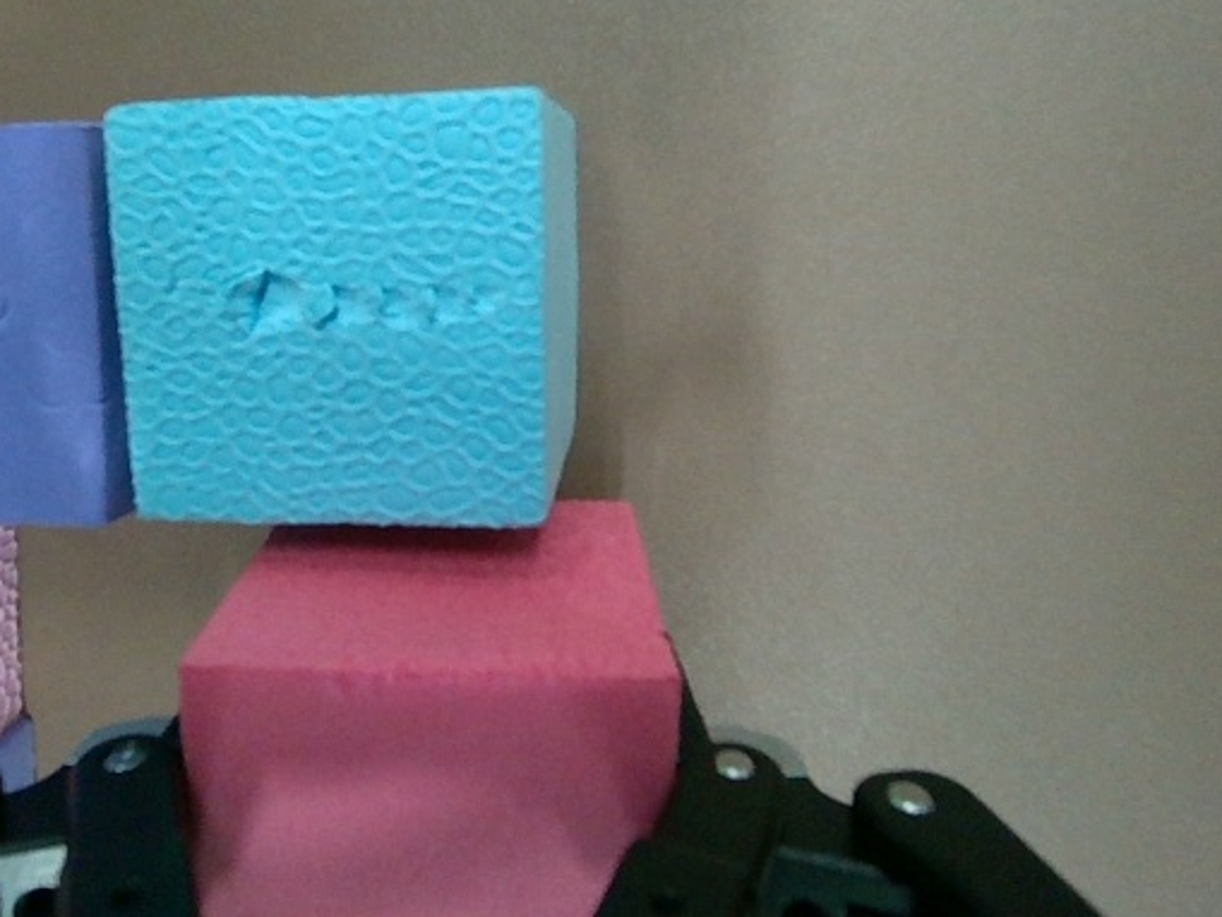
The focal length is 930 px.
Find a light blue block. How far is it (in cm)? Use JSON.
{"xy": [349, 267], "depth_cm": 12.3}
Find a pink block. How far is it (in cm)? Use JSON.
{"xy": [428, 718], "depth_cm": 10.8}
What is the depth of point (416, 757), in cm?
10.9
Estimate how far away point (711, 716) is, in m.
0.189
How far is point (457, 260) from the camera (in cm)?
12.1
